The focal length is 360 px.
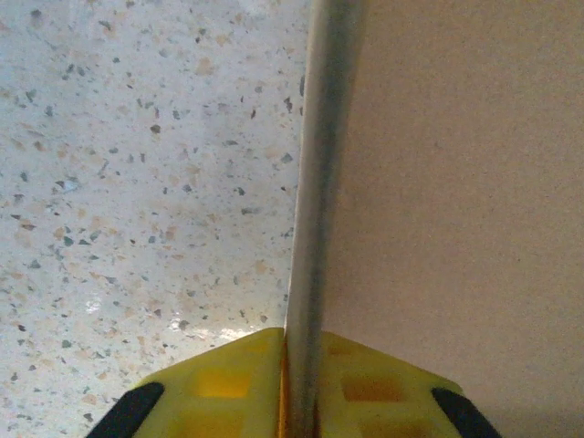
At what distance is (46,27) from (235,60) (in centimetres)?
4.6

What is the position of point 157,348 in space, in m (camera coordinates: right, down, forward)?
(-0.041, 0.040, 0.108)

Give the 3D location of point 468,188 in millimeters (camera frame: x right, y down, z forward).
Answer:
(50, -9, 101)

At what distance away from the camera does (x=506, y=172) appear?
10.1cm

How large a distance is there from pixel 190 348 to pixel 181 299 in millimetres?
17

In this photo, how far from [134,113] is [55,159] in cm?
2.5

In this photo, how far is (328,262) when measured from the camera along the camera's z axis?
0.104 metres

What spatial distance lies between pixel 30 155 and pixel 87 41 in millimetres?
33

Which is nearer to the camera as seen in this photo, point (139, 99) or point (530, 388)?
point (139, 99)

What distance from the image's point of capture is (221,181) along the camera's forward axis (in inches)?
3.87

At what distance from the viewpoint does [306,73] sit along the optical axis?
0.304 feet

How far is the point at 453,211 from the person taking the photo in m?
0.102

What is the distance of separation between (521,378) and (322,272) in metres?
0.083

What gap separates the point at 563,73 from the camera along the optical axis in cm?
9.5

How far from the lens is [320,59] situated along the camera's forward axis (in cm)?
9.2

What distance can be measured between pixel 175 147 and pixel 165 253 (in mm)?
30

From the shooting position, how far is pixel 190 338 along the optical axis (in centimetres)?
10.9

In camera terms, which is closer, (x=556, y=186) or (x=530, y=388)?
(x=556, y=186)

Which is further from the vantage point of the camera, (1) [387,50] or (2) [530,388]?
(2) [530,388]

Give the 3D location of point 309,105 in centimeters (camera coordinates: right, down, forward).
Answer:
(0.5, -3.1, 9.6)

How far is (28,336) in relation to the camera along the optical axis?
0.104 metres
